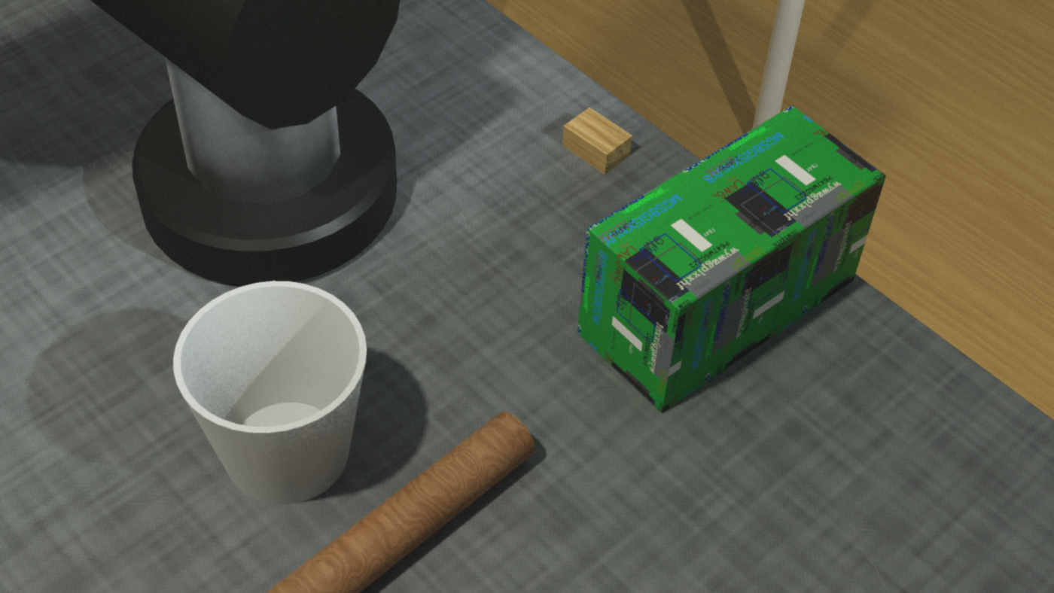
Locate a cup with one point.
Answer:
[275,381]

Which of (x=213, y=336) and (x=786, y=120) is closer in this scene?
(x=213, y=336)

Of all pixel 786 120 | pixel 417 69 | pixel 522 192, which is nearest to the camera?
pixel 786 120

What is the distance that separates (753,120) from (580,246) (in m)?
1.074

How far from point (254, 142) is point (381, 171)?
3.06 inches

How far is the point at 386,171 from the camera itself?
0.771m

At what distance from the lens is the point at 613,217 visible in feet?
2.260

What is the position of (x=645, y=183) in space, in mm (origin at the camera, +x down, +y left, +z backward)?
(-64, -66, -818)

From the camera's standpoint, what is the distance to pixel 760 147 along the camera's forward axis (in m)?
0.723

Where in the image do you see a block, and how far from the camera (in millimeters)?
[597,140], 816 millimeters

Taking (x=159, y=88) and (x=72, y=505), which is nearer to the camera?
(x=72, y=505)

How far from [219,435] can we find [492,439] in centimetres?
12.6

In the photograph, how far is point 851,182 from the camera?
709mm

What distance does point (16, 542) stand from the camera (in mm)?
659

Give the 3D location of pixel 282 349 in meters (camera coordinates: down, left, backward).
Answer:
(0.025, 0.115, -0.686)

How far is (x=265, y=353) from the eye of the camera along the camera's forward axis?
26.99 inches

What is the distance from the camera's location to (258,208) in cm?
74.8

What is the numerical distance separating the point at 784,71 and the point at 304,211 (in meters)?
1.034

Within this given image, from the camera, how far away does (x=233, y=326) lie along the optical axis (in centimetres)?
66.7
